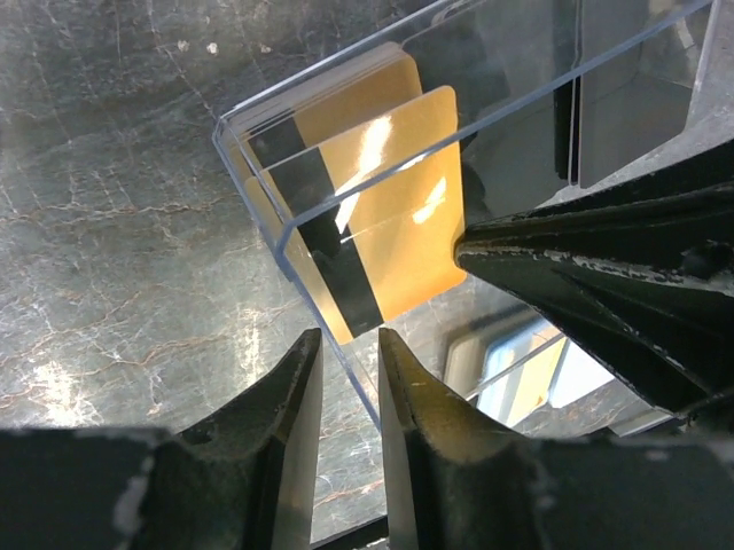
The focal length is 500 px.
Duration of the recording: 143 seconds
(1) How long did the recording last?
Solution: 143 seconds
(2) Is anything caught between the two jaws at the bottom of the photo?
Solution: No, there is nothing between those two jaws.
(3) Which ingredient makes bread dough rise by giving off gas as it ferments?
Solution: Yeast
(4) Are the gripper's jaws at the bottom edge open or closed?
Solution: They are slightly open, with a gap between them.
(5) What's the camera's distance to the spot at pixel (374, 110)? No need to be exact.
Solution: About 12 cm.
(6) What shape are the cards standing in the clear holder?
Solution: They are rectangular with rounded corners.
